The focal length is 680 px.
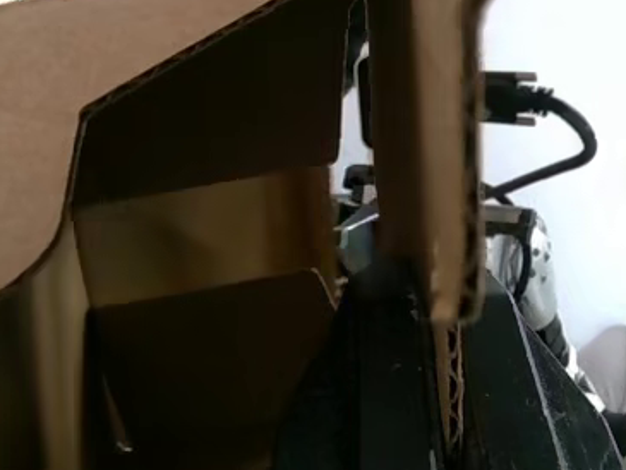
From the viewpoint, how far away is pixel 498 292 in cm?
7.5

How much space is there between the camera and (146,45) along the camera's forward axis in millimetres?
63

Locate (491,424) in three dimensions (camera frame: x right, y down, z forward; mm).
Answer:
(17, 18, 63)

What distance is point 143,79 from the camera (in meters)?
0.061

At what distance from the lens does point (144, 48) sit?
2.47 inches

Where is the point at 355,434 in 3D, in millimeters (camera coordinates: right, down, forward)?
(4, 19, 64)

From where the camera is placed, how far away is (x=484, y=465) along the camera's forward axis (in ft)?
0.199

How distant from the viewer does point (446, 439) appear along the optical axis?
6.3 centimetres

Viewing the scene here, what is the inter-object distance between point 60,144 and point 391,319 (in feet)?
0.123

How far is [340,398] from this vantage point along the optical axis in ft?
0.223

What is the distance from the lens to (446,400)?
6.6 cm

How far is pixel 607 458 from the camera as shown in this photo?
63 millimetres

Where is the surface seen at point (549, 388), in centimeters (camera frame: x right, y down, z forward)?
(2.4, 1.5, 6.7)
